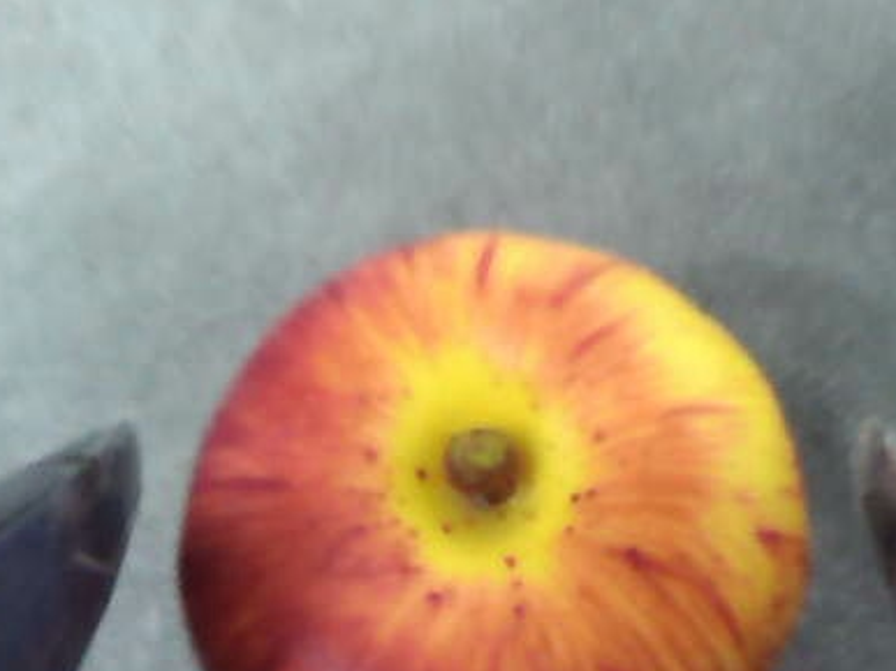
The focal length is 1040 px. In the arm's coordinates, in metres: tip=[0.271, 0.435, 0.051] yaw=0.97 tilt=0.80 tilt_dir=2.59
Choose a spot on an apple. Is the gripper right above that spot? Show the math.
Apple: at (489, 498)
Where the gripper would land: (506, 450)
Offset right in the picture: about -0.001 m
Offset up in the picture: about -0.011 m
Picture right, in the arm's axes = (cos(yaw), sin(yaw)) = (cos(0.97), sin(0.97)) = (0.565, 0.825)
Picture up, in the arm's axes = (-sin(yaw), cos(yaw)) = (-0.825, 0.565)
Move = offset right * picture right + offset up * picture up = -0.001 * (0.565, 0.825) + (-0.011) * (-0.825, 0.565) = (0.009, -0.007) m
New position = tip + move = (0.271, 0.435) + (0.009, -0.007) = (0.280, 0.428) m
Distance to move = sqrt(0.009^2 + (-0.007)^2) = 0.011 m
Lined up (within 0.02 m)? 0.011 < 0.02, so yes
